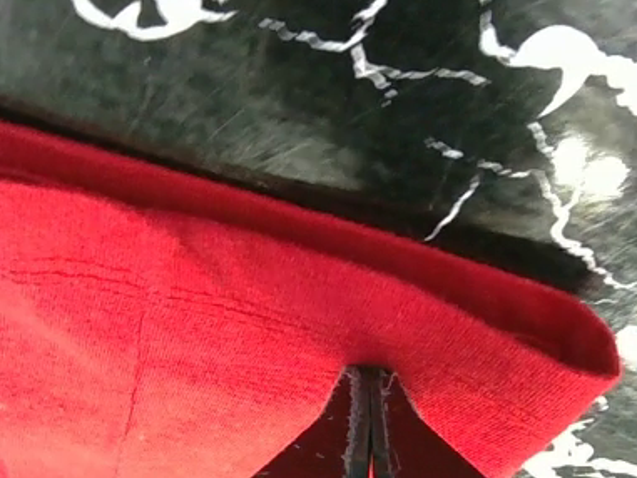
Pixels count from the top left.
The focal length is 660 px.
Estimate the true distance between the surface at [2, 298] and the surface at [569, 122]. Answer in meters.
0.12
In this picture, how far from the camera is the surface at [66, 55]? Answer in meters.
0.11
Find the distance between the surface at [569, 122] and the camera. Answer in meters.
0.10
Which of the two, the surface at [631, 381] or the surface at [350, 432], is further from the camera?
surface at [631, 381]
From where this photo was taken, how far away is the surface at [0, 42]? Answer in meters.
0.11
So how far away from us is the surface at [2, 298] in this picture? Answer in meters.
0.14
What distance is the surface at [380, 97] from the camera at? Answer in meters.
0.10
